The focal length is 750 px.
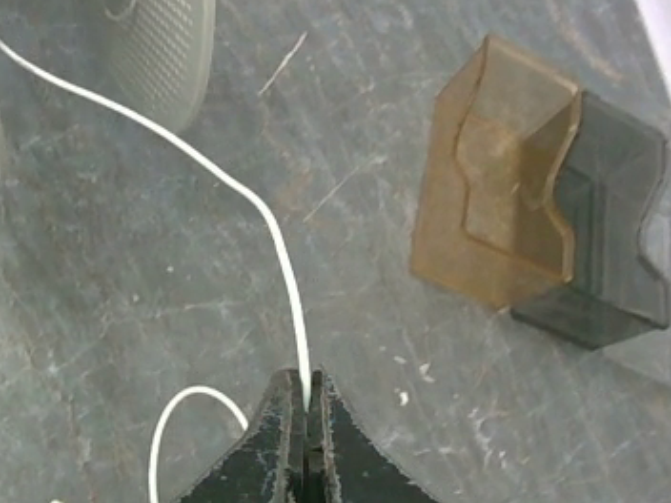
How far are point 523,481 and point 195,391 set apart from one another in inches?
8.44

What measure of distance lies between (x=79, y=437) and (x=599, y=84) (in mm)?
517

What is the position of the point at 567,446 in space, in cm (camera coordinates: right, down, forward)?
(15.2, 12.8, 48.3)

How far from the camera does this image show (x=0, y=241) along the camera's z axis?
0.37 metres

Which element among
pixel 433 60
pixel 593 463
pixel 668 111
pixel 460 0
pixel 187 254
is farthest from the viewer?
pixel 668 111

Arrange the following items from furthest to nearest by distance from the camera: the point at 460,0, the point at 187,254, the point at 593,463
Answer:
the point at 460,0
the point at 593,463
the point at 187,254

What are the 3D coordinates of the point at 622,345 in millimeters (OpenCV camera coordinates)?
(209, 69, 543)

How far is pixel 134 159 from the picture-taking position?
42.3cm

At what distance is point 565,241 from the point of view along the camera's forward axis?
1.528 ft

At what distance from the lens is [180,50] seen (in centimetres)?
24.2

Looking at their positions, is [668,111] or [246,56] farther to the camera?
[668,111]

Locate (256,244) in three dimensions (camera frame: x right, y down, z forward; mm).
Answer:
(-46, -4, 437)

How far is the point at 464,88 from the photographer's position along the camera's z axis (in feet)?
1.66

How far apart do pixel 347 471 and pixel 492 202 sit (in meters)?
0.46

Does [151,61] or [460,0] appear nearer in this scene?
[151,61]

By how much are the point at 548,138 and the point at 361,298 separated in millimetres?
193

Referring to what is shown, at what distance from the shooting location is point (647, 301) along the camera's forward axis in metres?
0.50

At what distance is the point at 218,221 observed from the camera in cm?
43.2

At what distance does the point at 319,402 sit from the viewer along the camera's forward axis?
12.6 cm

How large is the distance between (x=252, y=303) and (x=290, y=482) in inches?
13.01

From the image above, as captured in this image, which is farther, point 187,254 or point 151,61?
point 187,254

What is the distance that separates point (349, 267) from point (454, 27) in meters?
0.24

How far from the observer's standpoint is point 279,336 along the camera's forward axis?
42.0cm
